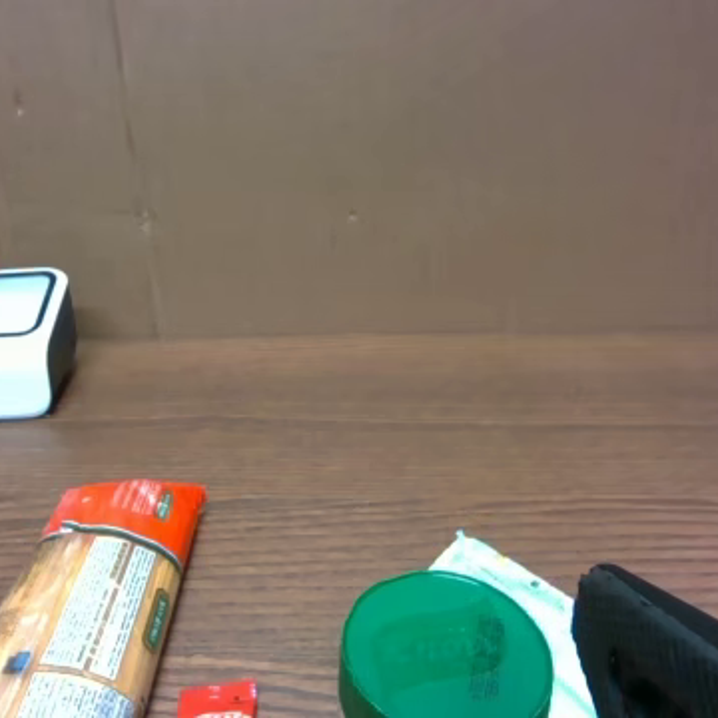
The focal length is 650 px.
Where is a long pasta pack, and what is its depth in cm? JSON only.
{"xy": [62, 665], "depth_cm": 26.0}
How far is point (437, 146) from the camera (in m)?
0.56
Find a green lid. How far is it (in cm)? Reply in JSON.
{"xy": [443, 647], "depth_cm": 19.7}
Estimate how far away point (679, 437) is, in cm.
44.0
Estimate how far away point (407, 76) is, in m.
0.54
